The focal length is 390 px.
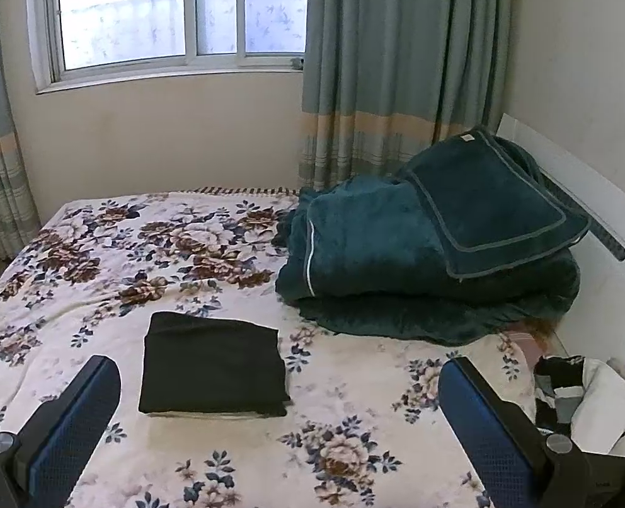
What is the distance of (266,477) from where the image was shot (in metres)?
0.721

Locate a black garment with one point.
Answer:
[213, 363]

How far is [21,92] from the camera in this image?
150.5cm

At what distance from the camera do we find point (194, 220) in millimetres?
1477

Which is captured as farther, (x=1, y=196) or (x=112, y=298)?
(x=1, y=196)

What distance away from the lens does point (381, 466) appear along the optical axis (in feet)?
2.486

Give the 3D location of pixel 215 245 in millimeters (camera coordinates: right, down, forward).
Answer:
(-347, -30, 1358)

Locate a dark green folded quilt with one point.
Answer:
(426,249)

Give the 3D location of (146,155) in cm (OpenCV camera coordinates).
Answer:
(-87.1, -52.3, 186.0)

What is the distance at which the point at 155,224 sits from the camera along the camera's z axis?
145.4cm

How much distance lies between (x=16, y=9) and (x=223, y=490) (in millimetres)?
2283

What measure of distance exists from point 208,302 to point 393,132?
48.62 inches

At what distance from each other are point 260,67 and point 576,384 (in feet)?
5.961

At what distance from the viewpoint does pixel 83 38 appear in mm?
1560

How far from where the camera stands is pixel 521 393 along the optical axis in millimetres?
894

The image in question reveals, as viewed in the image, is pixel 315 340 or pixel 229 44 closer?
pixel 315 340

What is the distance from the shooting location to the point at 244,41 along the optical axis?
5.563 feet

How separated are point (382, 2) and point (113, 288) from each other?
5.254 feet

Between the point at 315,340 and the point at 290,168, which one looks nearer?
the point at 315,340
